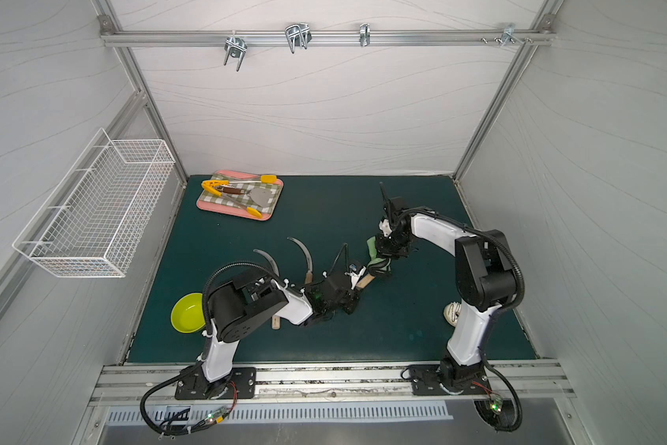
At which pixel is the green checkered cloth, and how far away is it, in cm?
(234, 190), 117.1 cm
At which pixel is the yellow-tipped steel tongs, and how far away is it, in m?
(270, 179), 1.211 m
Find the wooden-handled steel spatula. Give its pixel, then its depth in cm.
(262, 197), 115.2 cm
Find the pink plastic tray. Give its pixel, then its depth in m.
(253, 195), 1.145 m
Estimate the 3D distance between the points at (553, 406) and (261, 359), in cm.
75.8
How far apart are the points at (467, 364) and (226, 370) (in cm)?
53.4
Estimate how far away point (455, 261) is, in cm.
56.1
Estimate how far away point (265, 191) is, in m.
1.172
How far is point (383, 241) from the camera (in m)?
0.893
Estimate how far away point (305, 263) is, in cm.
97.3
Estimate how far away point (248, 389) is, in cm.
73.4
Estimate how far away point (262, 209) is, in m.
1.112
